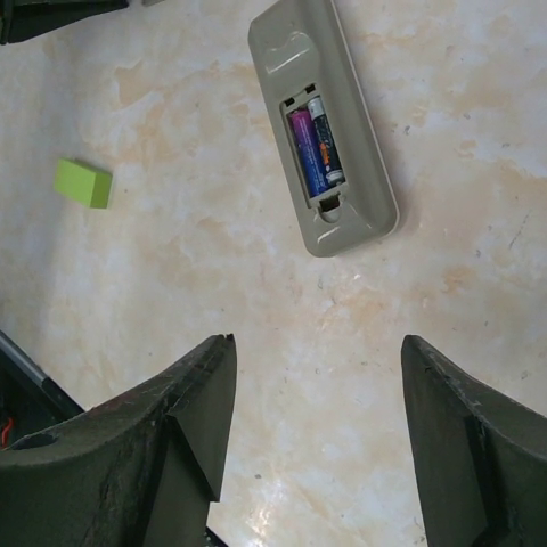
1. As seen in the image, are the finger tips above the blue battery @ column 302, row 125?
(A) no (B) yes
(A)
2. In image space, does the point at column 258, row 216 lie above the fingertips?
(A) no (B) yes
(B)
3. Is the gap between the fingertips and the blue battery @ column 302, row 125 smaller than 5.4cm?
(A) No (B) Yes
(A)
